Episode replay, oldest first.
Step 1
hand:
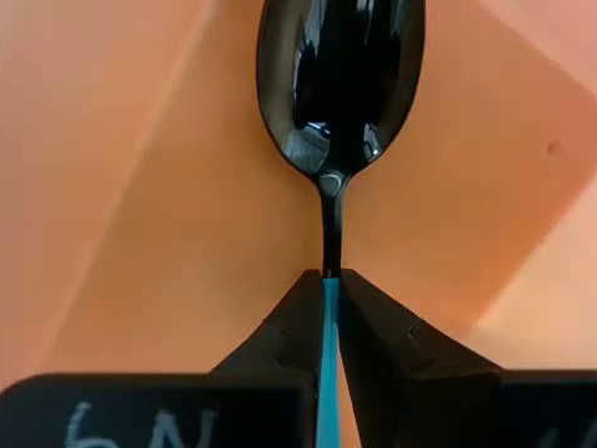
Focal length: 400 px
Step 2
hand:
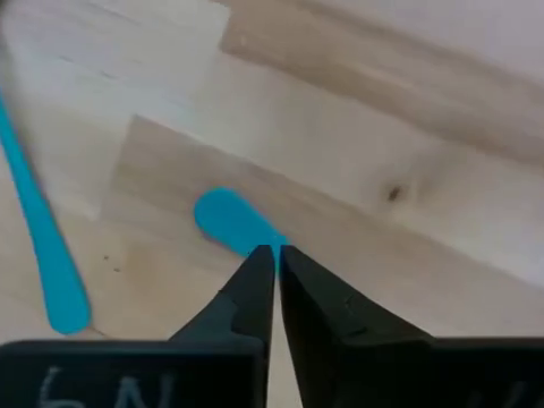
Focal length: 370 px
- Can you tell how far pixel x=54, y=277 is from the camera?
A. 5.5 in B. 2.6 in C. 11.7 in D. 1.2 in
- A
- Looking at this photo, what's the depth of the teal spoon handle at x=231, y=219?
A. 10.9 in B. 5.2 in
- B
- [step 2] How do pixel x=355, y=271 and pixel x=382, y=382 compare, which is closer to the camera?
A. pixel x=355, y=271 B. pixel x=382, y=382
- B
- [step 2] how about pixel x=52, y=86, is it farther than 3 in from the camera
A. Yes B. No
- A
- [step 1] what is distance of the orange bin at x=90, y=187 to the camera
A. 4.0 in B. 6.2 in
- A
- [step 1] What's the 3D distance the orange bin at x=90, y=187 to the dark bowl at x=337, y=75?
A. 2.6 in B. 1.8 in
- A
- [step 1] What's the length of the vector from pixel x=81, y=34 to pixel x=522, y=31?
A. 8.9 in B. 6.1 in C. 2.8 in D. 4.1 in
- D
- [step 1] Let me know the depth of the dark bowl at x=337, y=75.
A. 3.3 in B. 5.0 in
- A
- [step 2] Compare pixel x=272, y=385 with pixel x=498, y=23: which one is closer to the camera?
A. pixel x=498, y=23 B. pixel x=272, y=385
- A
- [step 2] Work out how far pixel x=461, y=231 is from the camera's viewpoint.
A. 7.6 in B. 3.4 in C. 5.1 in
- C
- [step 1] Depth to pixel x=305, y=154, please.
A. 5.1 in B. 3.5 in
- B
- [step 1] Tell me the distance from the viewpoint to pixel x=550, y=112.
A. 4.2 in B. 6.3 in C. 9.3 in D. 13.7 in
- A
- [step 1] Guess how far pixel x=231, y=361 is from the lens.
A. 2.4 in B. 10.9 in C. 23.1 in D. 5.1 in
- A
